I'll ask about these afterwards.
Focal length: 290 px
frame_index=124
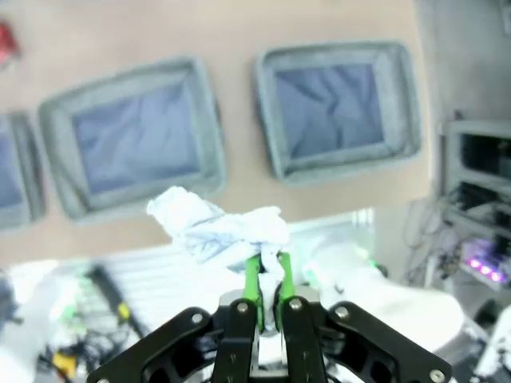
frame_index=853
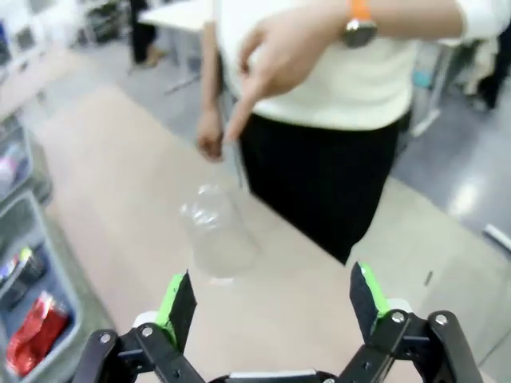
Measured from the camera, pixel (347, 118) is 0.397 meters away.
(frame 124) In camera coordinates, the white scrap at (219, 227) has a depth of 0.134 meters.
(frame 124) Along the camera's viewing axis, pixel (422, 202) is 1.636 meters out.
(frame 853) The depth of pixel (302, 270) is 0.365 meters.
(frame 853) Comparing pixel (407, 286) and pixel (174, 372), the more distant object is pixel (407, 286).
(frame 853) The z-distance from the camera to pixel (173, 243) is 0.405 meters.
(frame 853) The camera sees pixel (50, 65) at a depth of 1.405 meters.
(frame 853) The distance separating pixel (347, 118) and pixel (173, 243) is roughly 0.308 meters.
